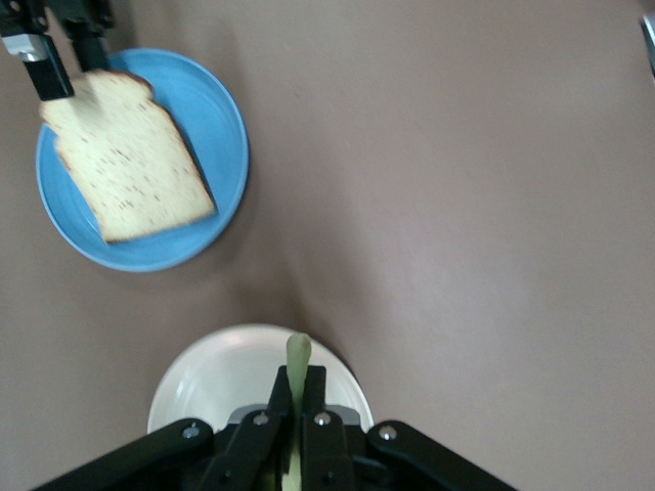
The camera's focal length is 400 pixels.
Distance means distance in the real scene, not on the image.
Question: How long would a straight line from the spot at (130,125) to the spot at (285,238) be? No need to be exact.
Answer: Roughly 162 millimetres

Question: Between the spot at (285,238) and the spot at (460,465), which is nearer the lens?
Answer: The spot at (460,465)

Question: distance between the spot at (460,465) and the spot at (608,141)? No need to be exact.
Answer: Roughly 351 millimetres

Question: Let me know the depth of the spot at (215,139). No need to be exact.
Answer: Roughly 357 millimetres

